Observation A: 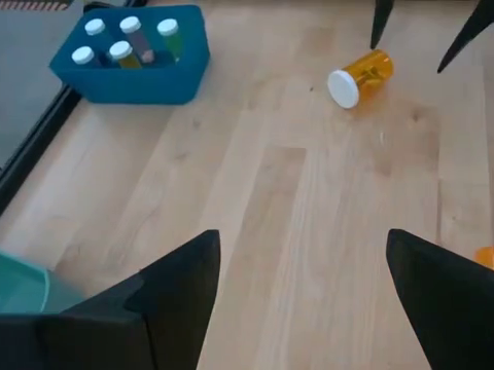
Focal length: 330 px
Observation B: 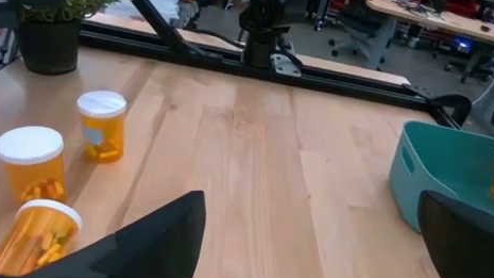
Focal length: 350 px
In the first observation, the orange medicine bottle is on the right.
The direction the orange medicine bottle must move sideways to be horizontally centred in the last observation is right.
